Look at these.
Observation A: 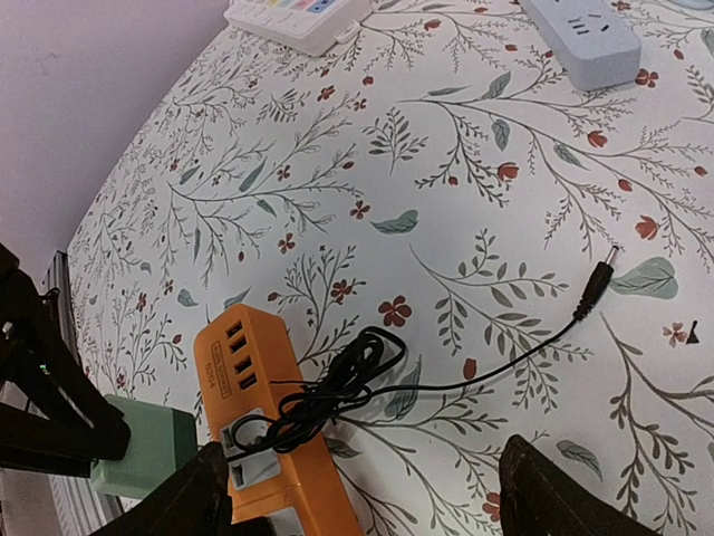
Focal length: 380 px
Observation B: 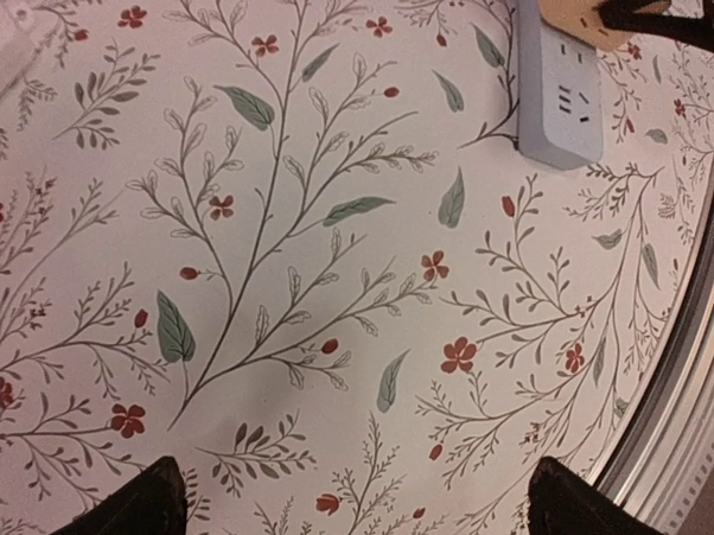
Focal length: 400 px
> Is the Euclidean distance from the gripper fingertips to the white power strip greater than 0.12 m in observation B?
yep
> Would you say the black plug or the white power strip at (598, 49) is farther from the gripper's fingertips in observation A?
the white power strip
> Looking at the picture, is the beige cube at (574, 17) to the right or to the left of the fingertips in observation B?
right
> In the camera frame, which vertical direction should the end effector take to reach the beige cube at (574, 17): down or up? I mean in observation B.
up
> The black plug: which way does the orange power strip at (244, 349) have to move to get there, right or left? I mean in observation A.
right
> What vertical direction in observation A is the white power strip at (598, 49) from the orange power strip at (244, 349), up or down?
up
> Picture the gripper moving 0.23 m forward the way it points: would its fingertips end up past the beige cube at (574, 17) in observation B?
yep
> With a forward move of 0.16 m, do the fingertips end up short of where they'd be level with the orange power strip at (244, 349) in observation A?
nope
